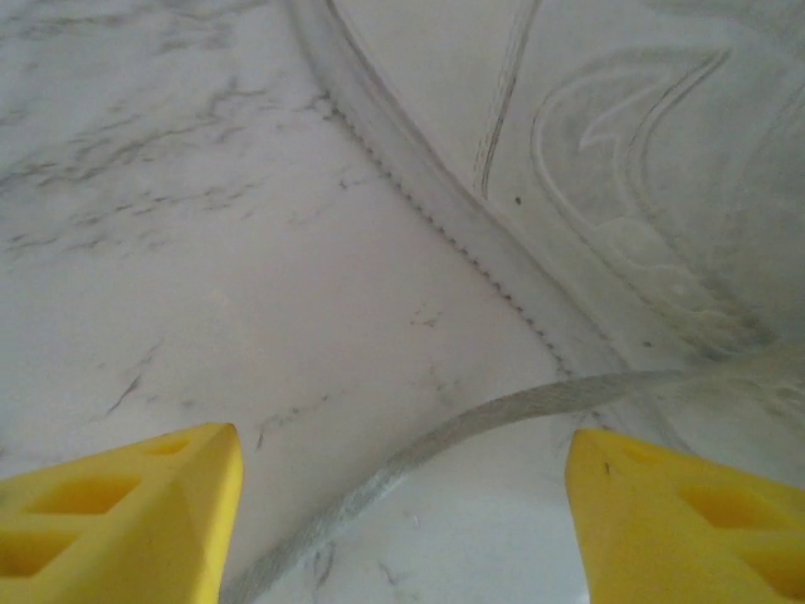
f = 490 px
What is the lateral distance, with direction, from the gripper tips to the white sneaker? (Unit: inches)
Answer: Probably 1.5 inches to the right.
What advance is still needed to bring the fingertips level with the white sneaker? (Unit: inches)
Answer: 1.2 inches in the pointing direction.
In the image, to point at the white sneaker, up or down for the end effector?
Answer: Direction: up.
